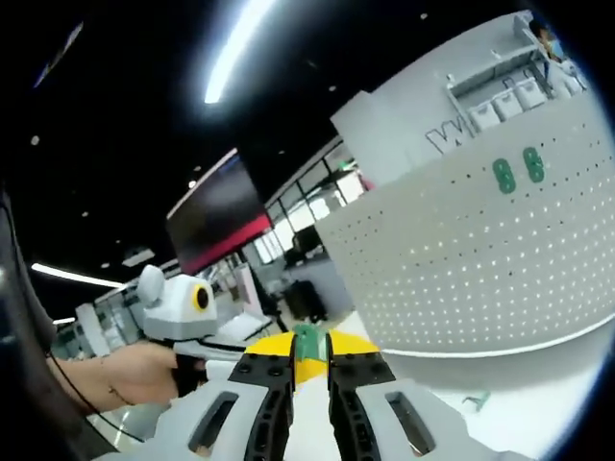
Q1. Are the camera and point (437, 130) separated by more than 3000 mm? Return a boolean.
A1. False

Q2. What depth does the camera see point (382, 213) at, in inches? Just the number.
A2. 12.5

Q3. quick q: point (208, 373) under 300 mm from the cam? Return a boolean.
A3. True

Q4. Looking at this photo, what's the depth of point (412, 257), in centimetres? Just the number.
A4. 30.6

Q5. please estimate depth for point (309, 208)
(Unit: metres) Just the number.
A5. 4.871

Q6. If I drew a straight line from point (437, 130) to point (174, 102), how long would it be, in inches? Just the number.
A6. 120.5

